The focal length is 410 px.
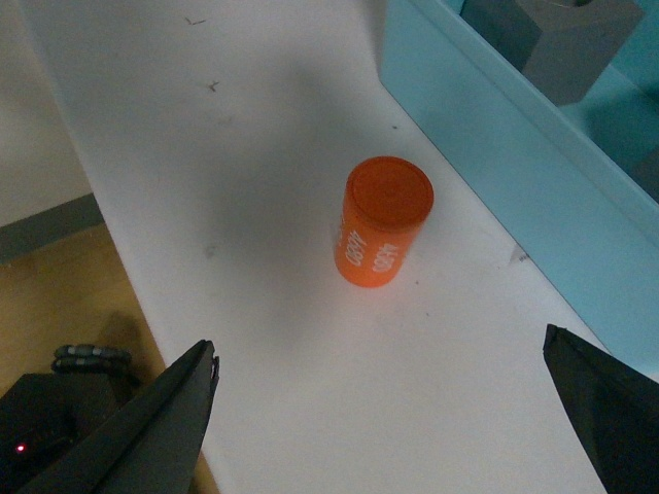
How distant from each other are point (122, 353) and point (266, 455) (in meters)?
0.79

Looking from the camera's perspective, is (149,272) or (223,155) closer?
(149,272)

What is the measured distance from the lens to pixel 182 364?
0.286 feet

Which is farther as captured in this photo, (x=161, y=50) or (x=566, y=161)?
(x=161, y=50)

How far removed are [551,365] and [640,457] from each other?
2.8cm

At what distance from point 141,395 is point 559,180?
232 millimetres

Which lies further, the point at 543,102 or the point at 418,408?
the point at 418,408

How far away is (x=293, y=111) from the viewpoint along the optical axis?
33.2cm

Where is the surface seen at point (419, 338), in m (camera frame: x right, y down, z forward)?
(0.056, 0.054, 0.258)

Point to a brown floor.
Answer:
(62,279)

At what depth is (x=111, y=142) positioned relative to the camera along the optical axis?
0.997 feet

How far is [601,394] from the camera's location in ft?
0.27

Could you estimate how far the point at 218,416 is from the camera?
0.23 meters

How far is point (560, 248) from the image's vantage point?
25.4cm

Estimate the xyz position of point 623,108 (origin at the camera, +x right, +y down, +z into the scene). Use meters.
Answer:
(0.258, -0.126, 0.358)

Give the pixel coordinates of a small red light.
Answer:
(19, 449)

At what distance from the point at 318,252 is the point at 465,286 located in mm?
102

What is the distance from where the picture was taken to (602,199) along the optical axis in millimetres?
208

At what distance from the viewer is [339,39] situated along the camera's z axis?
0.38 meters
